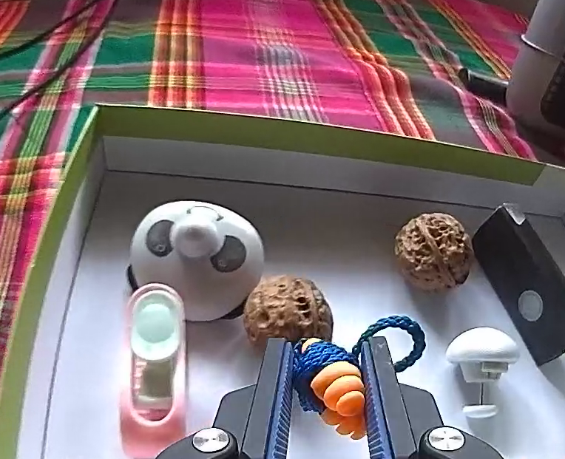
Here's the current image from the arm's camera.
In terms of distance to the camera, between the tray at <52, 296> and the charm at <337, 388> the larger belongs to the tray.
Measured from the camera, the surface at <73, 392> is 13 centimeters away.
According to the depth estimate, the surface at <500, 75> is 33 centimeters from the camera.
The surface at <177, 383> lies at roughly 11 centimeters from the camera.
